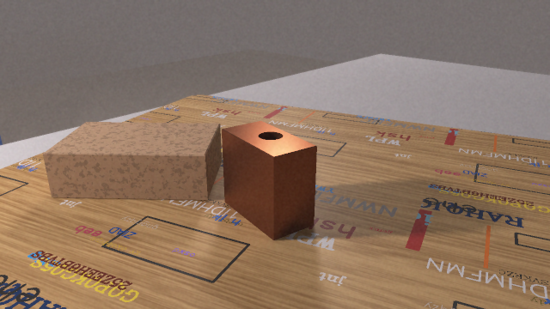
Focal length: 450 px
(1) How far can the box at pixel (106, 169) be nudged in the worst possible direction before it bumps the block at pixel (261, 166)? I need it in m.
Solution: 0.012 meters.
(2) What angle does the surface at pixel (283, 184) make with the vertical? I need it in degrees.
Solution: 0 degrees.
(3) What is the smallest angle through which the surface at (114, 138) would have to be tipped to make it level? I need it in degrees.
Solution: 0 degrees.
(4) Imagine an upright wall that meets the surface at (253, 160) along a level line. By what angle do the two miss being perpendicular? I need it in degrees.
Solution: 90 degrees.
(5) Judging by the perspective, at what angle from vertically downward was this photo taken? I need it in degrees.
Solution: 68 degrees.
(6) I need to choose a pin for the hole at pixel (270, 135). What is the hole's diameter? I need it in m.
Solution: 0.016 meters.
